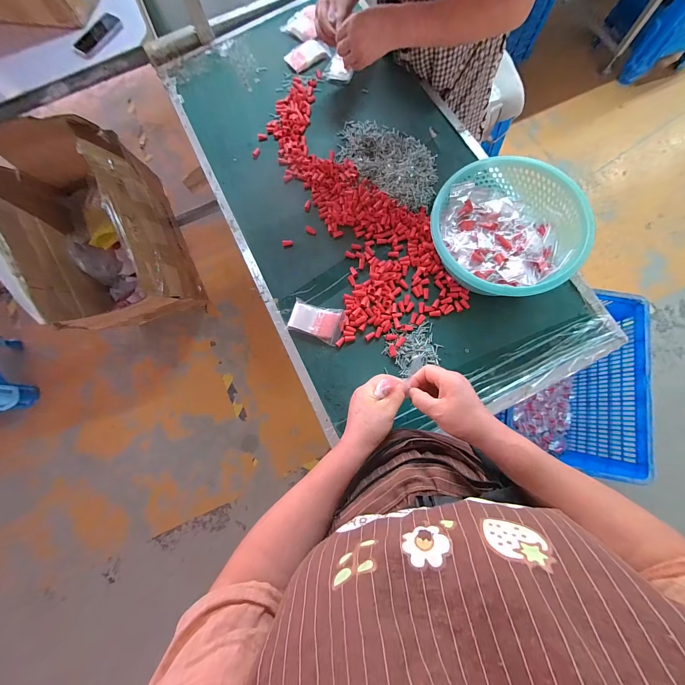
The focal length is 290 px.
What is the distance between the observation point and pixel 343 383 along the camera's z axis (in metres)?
0.592

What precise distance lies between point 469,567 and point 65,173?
1763mm

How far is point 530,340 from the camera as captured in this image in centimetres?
58.5

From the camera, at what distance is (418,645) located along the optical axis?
0.535 feet

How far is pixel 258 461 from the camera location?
129.2 centimetres

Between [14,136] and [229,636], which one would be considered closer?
[229,636]

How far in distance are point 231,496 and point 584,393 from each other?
153.4 centimetres

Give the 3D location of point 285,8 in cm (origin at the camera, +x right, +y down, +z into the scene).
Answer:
(-16.1, -93.8, 82.1)

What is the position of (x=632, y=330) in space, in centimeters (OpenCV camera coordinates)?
(99.1, -4.1, 100.0)

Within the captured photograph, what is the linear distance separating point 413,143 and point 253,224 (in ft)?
1.393

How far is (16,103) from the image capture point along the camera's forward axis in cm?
96.4

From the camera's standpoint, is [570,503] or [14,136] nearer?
[570,503]

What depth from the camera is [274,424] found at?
4.290ft

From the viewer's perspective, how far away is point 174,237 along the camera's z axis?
127.5 centimetres

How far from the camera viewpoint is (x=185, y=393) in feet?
4.629

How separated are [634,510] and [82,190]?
1886 mm

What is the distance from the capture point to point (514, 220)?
57.1 centimetres

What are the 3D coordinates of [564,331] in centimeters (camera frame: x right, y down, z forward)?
(43.8, -2.1, 57.5)

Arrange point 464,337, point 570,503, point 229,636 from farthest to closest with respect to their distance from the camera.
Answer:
point 464,337 > point 570,503 > point 229,636

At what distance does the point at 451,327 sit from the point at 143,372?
4.775 ft

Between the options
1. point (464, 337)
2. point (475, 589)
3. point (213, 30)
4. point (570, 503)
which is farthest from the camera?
point (213, 30)

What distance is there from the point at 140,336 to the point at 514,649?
167.3 cm

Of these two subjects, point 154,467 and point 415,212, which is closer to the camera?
point 415,212
